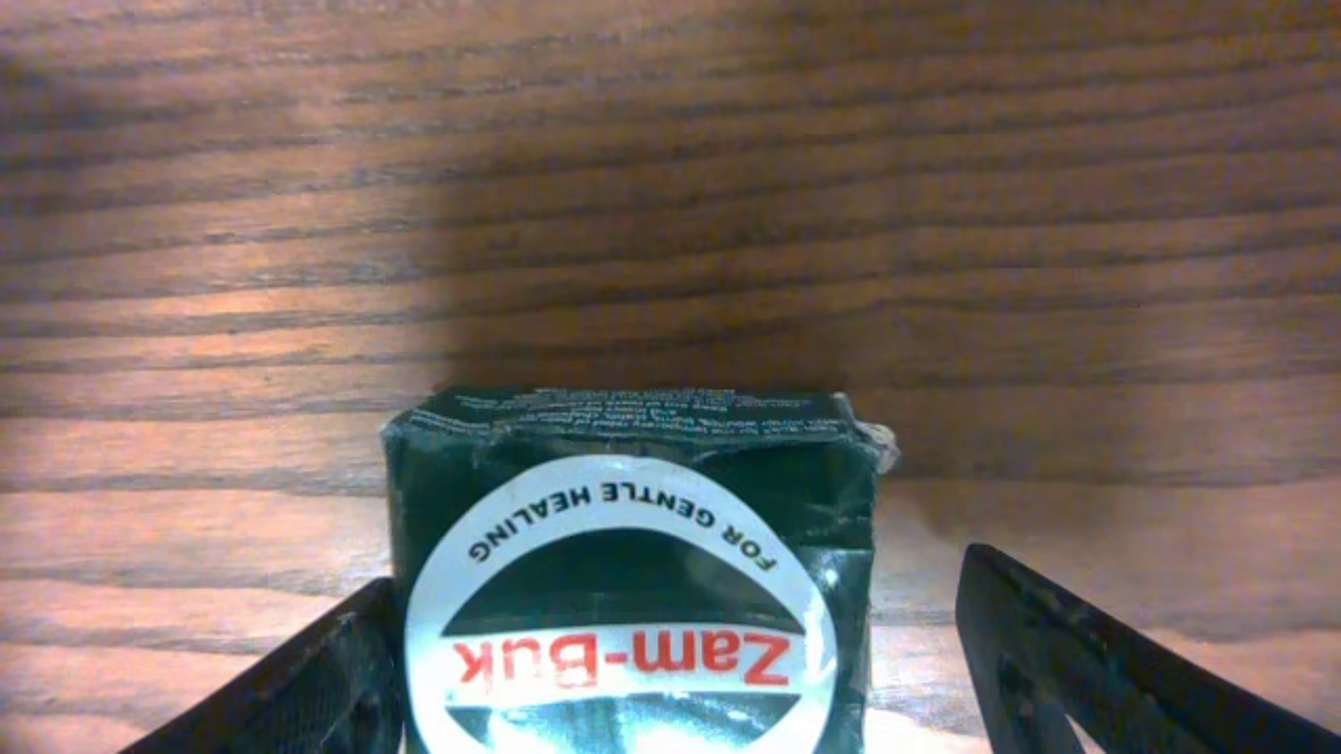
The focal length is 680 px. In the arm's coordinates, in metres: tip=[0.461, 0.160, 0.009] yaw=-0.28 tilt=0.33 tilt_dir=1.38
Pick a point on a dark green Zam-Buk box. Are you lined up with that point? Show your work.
Dark green Zam-Buk box: pixel (631, 526)
Where the gripper would land: (662, 623)
Gap right in the picture ≈ -0.004 m
Gap up in the picture ≈ 0.020 m
Picture right, in the arm's axes = (cos(yaw), sin(yaw)) = (cos(-0.28), sin(-0.28)) = (0.961, -0.276)
Picture up, in the arm's axes = (-sin(yaw), cos(yaw)) = (0.276, 0.961)
Move = gap right · picture right + gap up · picture up = -0.004 · (0.961, -0.276) + 0.020 · (0.276, 0.961) = (0.002, 0.020) m
Goal = tip + move = (0.461, 0.160) + (0.002, 0.020) = (0.463, 0.180) m
Length of the move = √(0.002² + 0.020²) = 0.02010 m
Lined up (within 0.02 m)? 0.02010 ≥ 0.02, so no
